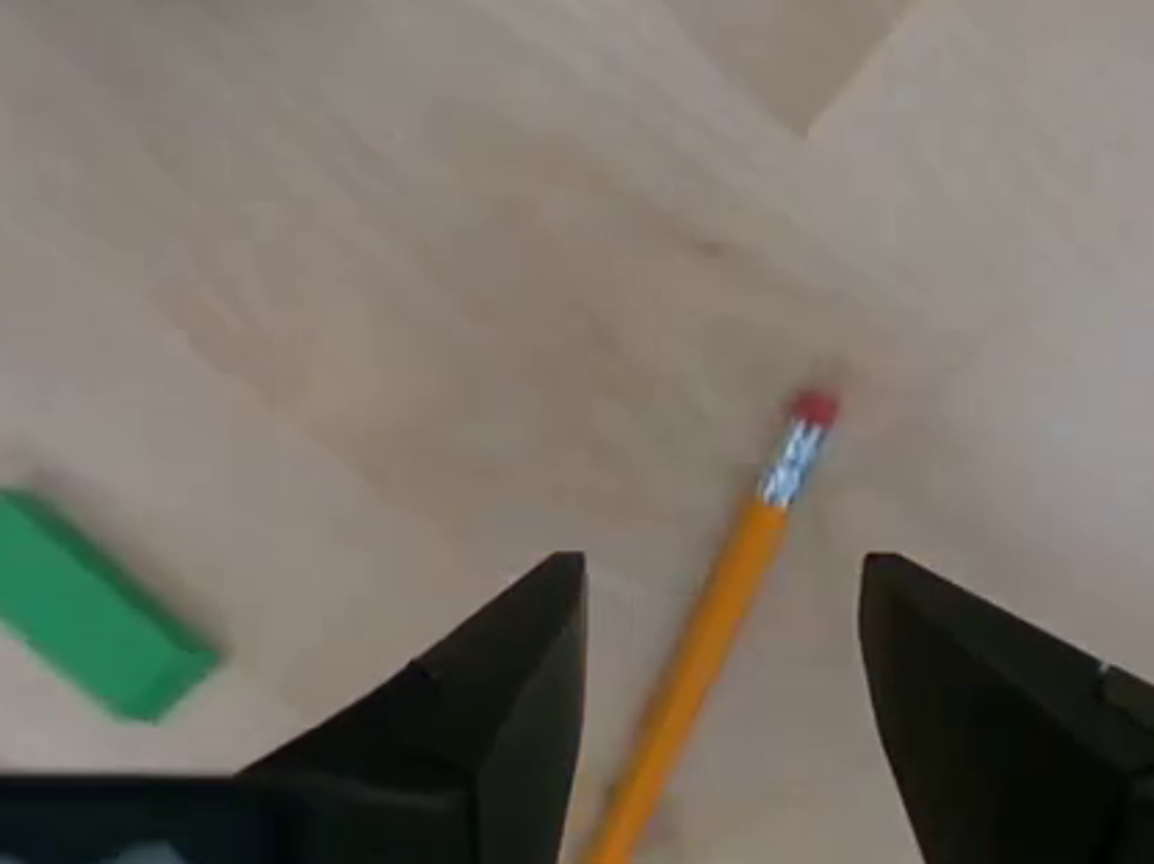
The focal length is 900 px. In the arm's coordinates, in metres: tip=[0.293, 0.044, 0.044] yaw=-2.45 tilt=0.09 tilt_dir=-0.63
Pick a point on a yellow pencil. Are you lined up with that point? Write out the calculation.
Yellow pencil: pixel (751, 549)
Where the gripper would land: (700, 453)
Offset right in the picture ≈ 0.010 m
Offset up in the picture ≈ -0.018 m
Picture right, in the arm's axes = (cos(yaw), sin(yaw)) = (cos(-2.45), sin(-2.45)) = (-0.770, -0.638)
Picture up, in the arm's axes = (-sin(yaw), cos(yaw)) = (0.638, -0.770)
Move = offset right × picture right + offset up × picture up = 0.010 × (-0.770, -0.638) + (-0.018) × (0.638, -0.770) = (-0.019, 0.007) m
Target = tip + move = (0.293, 0.044) + (-0.019, 0.007) = (0.274, 0.051) m
Distance to move = √((-0.019)² + 0.007²) = 0.02025 m
Lined up (within 0.02 m)? 0.02025 ≥ 0.02, so no
